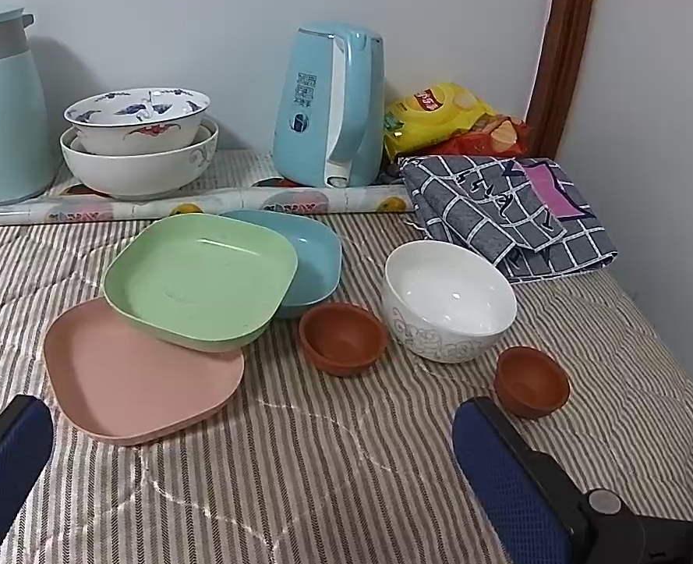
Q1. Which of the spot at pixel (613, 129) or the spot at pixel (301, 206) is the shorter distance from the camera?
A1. The spot at pixel (301, 206) is nearer the lens.

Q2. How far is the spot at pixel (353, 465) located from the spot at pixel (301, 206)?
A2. 31.7 cm or so.

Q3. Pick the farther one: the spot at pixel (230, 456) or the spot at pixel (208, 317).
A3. The more distant is the spot at pixel (208, 317).

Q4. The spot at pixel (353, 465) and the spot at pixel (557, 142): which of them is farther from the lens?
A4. The spot at pixel (557, 142) lies farther out.

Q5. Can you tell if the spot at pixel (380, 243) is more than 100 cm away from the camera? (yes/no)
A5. No.

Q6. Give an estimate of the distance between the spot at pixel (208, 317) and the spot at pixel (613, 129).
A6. ~69.5 cm

